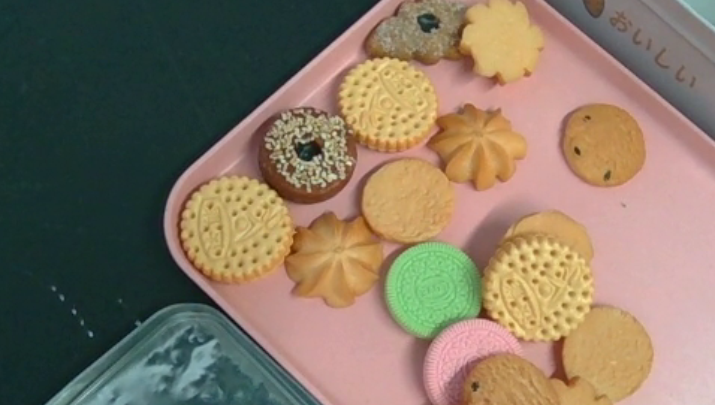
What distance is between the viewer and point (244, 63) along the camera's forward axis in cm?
32.9

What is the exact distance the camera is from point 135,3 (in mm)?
337

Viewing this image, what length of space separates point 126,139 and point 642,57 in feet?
0.824

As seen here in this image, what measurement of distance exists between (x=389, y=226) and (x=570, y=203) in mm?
90

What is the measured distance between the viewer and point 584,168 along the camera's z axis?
0.309 metres

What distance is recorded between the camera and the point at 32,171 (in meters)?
0.304

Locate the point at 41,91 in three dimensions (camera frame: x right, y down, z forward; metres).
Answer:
(-0.148, -0.051, 0.318)

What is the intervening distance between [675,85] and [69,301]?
0.978 ft

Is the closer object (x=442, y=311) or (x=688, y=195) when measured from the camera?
(x=442, y=311)

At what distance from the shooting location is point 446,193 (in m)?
0.300

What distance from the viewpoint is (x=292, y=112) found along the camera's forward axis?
30.0 centimetres

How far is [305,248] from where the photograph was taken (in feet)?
0.941

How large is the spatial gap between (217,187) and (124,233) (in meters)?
0.048

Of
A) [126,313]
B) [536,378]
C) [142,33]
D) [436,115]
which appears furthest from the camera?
[142,33]

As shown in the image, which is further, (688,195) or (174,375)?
(688,195)

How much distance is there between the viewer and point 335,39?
320 millimetres

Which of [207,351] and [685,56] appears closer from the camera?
[207,351]

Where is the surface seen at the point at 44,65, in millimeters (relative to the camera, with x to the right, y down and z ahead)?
(-149, -65, 324)

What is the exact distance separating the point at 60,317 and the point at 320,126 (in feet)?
0.460

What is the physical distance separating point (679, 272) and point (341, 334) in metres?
0.162

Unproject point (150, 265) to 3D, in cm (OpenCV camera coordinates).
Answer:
(-9.2, 2.8, 29.1)

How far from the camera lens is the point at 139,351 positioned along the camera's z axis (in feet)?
0.903

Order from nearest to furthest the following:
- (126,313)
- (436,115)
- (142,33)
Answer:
1. (126,313)
2. (436,115)
3. (142,33)
